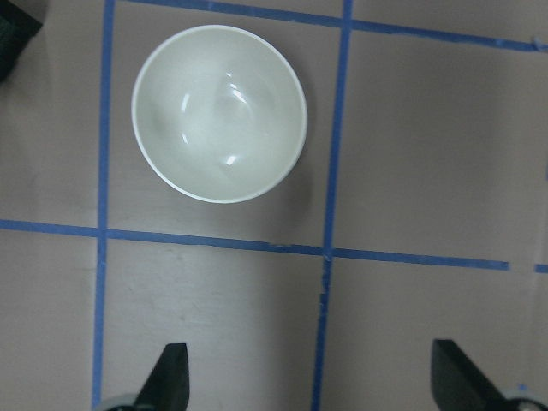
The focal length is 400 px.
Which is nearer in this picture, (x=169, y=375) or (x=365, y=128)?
(x=169, y=375)

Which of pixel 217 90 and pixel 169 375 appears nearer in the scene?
pixel 169 375

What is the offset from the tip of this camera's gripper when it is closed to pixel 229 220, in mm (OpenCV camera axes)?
(-63, -43, 267)

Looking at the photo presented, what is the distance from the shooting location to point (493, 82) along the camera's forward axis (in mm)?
426

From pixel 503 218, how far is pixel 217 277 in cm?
32.3

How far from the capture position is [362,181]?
43.0 cm

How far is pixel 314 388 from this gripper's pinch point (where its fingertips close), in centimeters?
32.6

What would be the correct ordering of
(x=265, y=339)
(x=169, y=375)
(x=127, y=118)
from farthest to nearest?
(x=265, y=339), (x=127, y=118), (x=169, y=375)

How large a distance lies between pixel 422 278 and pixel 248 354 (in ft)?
0.694

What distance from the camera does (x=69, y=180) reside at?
412 millimetres

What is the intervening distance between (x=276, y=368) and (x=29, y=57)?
1.366 ft

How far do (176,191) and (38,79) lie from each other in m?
0.177

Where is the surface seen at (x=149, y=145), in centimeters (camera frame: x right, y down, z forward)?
(-11.4, -5.5, 35.8)

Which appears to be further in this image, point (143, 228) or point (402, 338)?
point (402, 338)

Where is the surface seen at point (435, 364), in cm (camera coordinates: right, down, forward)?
(5.7, 5.6, 14.1)

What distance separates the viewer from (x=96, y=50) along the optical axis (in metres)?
0.401

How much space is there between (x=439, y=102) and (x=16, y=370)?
21.30 inches

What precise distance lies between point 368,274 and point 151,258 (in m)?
0.236

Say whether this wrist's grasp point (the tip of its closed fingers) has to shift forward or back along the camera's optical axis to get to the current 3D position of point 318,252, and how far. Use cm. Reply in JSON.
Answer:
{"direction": "forward", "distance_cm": 27.4}

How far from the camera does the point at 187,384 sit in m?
0.147

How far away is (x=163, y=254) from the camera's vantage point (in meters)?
0.426

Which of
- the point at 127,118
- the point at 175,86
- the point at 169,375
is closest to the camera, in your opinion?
the point at 169,375

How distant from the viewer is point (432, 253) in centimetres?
44.1

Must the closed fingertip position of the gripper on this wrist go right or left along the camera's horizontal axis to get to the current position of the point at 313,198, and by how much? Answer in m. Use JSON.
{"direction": "right", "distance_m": 0.028}

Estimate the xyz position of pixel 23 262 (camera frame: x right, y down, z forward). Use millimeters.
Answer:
(-266, 58, 417)

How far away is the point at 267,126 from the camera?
405 millimetres

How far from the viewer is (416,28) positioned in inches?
16.39
